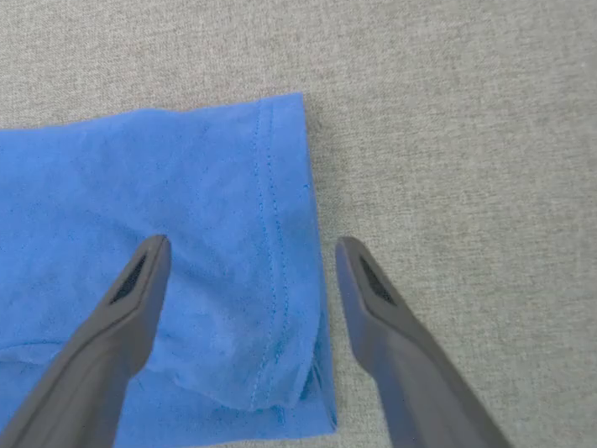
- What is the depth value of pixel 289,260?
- Roughly 0.151 meters from the viewpoint.
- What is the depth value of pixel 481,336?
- Roughly 0.152 meters from the viewpoint.
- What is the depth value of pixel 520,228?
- Roughly 0.153 meters from the viewpoint.
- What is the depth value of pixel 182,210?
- Roughly 0.156 meters from the viewpoint.
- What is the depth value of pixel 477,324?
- Roughly 0.152 meters from the viewpoint.
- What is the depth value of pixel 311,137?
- Roughly 0.163 meters from the viewpoint.
